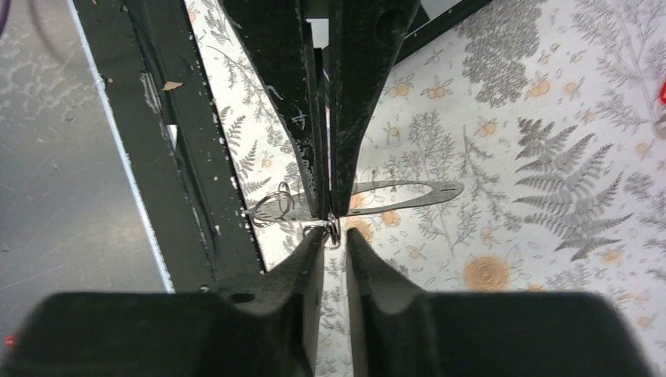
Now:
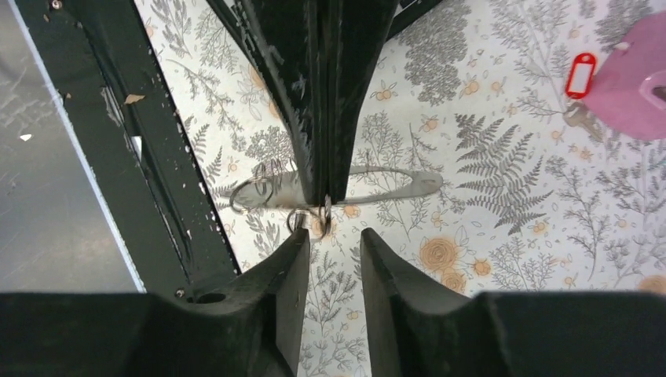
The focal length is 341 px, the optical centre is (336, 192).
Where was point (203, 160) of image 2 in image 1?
[237, 153]
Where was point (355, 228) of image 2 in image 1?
[393, 237]
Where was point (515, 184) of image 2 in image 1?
[585, 203]
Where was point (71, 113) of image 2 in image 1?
[112, 98]
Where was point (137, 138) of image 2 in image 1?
[173, 127]
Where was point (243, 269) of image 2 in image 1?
[269, 270]
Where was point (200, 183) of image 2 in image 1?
[232, 177]
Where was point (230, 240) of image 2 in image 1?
[259, 239]
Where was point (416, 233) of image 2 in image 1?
[462, 249]
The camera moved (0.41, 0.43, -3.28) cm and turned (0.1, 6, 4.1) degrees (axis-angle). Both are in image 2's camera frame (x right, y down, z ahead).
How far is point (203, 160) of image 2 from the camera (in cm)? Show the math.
Same point in image 1: (237, 153)
Lens distortion: small
Without the rotation = (237, 153) rotated by (-0.1, -6, -4.1) degrees = (194, 161)
Parallax in x = 194 - 203 = -9 px, too small to triangulate
Depth by eye ~ 39.5 cm
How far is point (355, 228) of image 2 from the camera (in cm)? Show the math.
Same point in image 1: (393, 237)
Lens distortion: small
Without the rotation = (393, 237) rotated by (-0.1, -6, -4.1) degrees = (360, 234)
Parallax in y = 234 - 228 = 6 px, too small to triangulate
Depth by eye ~ 40.4 cm
